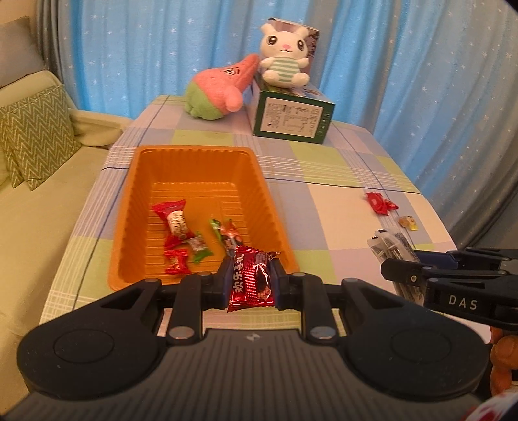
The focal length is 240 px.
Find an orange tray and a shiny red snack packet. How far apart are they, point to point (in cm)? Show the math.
Orange tray: pixel (222, 183), depth ≈ 45.2 cm
Shiny red snack packet: pixel (170, 212), depth ≈ 32.2 cm
Offset in the image plane ≈ 7.6 cm
Depth offset = 45.2 - 32.2 = 13.0 cm
Distance = √(offset in the image plane² + depth offset²) = √(7.6² + 13.0²) = 15.1 cm
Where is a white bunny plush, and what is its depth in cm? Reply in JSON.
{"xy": [285, 50], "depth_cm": 50.4}
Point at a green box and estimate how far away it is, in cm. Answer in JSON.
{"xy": [299, 114], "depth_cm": 58.1}
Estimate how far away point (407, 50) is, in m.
0.64
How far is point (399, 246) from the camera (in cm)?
18.9
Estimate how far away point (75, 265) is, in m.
0.27
